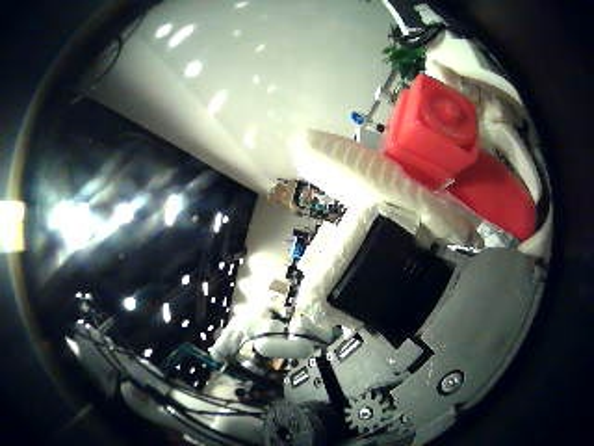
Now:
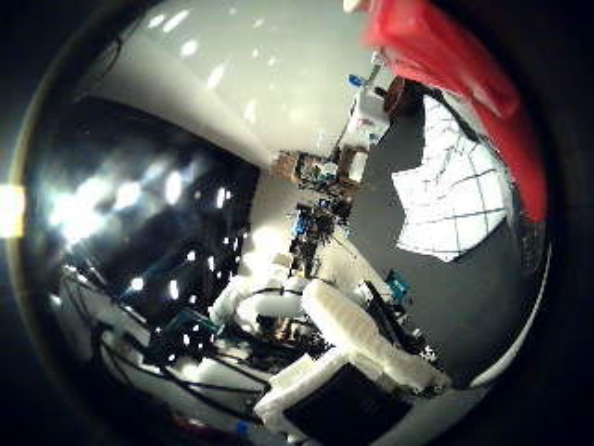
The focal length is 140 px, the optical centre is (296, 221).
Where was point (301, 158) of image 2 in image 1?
[299, 188]
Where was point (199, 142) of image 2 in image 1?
[198, 165]
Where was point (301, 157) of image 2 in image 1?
[299, 185]
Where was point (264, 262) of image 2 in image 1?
[260, 289]
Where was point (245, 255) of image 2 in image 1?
[241, 281]
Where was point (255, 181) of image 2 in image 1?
[252, 206]
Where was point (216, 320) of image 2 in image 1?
[217, 357]
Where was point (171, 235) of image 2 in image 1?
[167, 256]
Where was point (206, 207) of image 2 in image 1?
[203, 230]
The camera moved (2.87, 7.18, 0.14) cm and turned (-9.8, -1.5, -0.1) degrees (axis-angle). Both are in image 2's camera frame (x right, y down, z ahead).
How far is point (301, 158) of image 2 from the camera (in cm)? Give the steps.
Same point in image 1: (299, 188)
Lens distortion: small
Corrected for the turn = (299, 188) rotated by (9.8, 1.5, 0.1) degrees = (303, 161)
Parallax in y = 161 − 158 = 3 px, too small to triangulate
Depth ≈ 248.4 cm
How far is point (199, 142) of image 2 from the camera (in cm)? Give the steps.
Same point in image 1: (198, 165)
Lens distortion: too large to triangulate
Depth ≈ 292.2 cm
